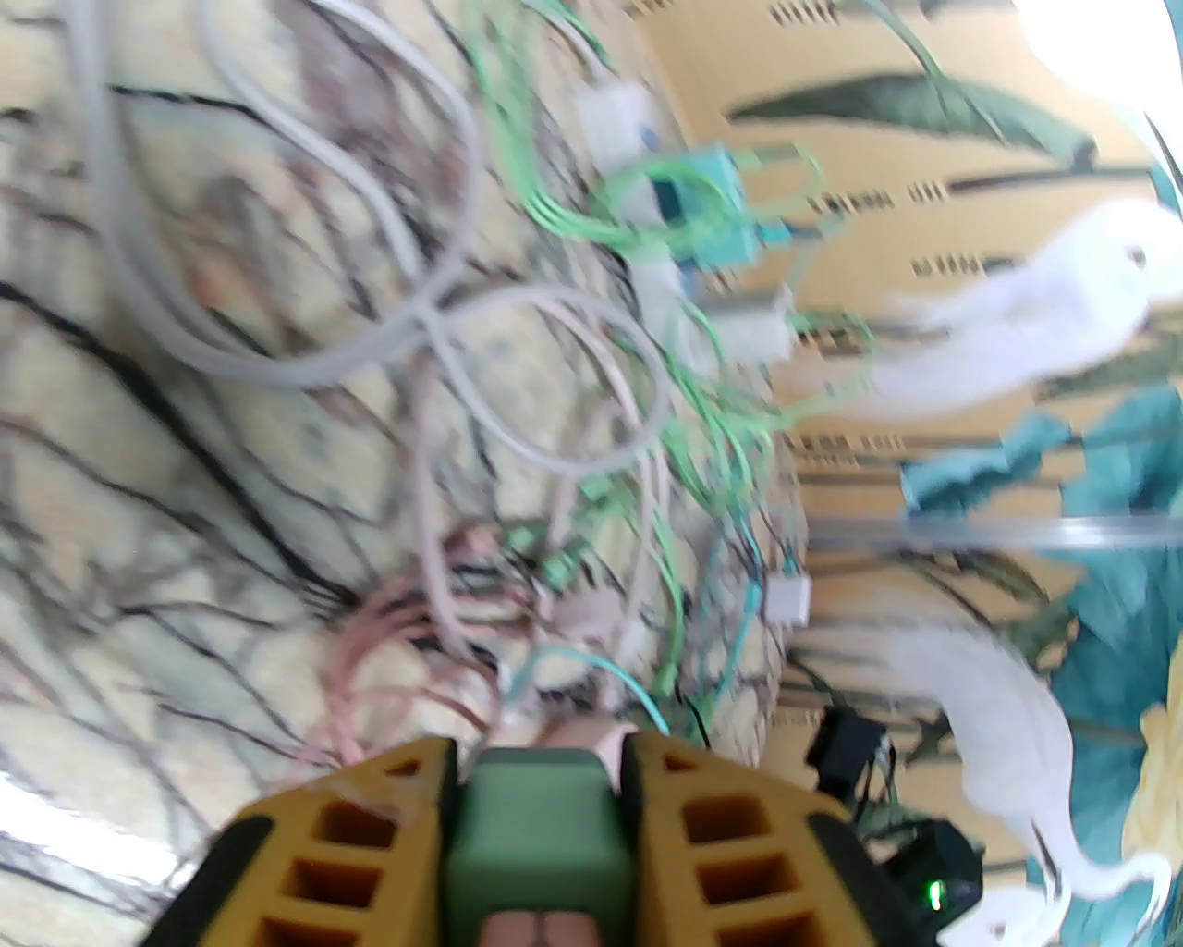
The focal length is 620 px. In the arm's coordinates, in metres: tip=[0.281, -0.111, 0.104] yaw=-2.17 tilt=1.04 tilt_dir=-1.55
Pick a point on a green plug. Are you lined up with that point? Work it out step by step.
Green plug: pixel (542, 834)
Going straight down, the gripper lands at: (506, 740)
Gap right in the picture: about -0.017 m (as if seen from straight overhead; perspective puts the point's pixel right of the landing spot)
Gap up in the picture: about -0.003 m
Picture right, in the arm's axes = (cos(yaw), sin(yaw)) = (cos(-2.17), sin(-2.17)) = (-0.564, -0.826)
Picture up, in the arm's axes = (-sin(yaw), cos(yaw)) = (0.826, -0.564)
Move = gap right * picture right + gap up * picture up = -0.017 * (-0.564, -0.826) + (-0.003) * (0.826, -0.564) = (0.007, 0.016) m
Goal = tip + move = (0.281, -0.111) + (0.007, 0.016) = (0.288, -0.095) m
Length of the move = sqrt(0.007^2 + 0.016^2) = 0.017 m
Lined up (within 0.02 m)? 0.017 < 0.02, so yes
